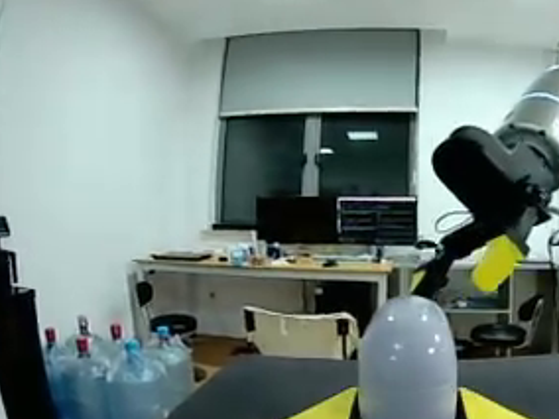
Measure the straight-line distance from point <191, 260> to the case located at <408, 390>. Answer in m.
2.58 metres
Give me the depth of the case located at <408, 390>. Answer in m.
0.09 metres
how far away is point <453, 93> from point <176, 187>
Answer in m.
2.23 metres
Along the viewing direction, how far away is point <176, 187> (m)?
3.22 metres
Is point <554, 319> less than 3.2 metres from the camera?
yes
